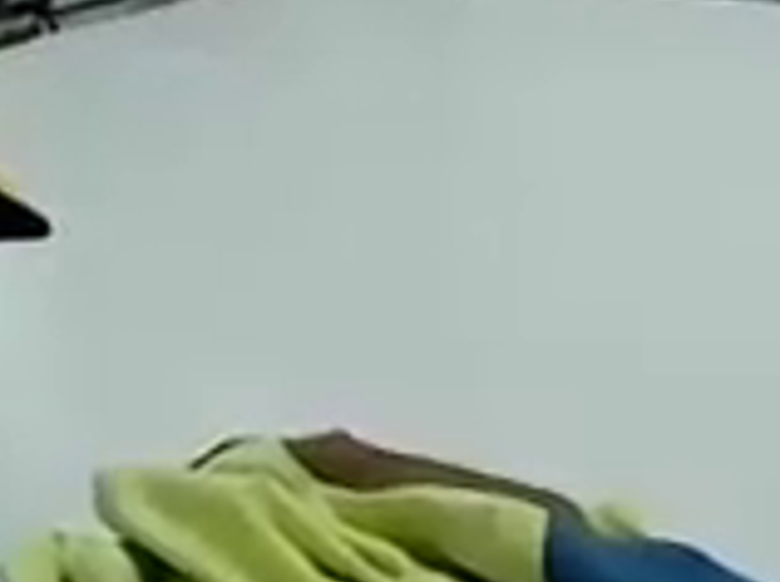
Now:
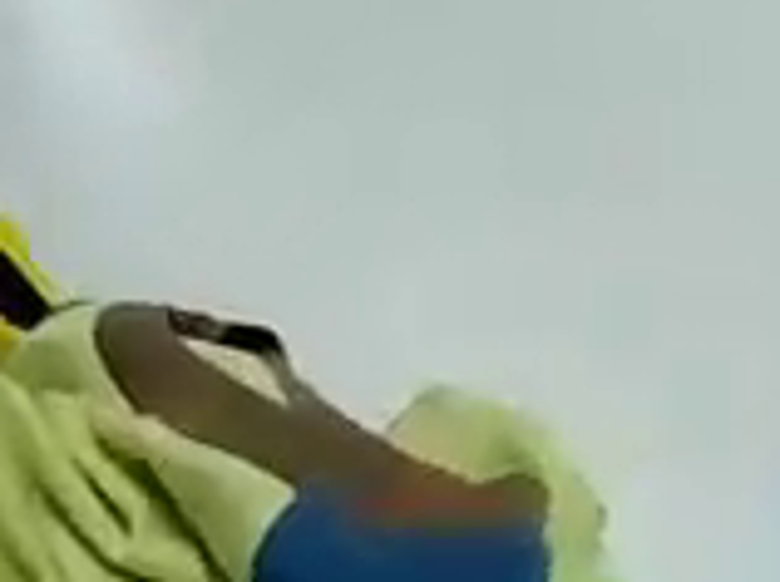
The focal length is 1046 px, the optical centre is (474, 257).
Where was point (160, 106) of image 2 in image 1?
[184, 304]
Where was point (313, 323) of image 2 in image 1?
hidden
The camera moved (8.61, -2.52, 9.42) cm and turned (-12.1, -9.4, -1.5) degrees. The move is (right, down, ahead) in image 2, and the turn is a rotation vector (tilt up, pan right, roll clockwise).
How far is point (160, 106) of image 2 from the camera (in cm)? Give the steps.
Same point in image 1: (184, 304)
Lens distortion: too large to triangulate
Depth ~ 48.8 cm
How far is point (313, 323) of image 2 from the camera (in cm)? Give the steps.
Same point in image 1: hidden, so can't triangulate
Depth ~ 32.0 cm
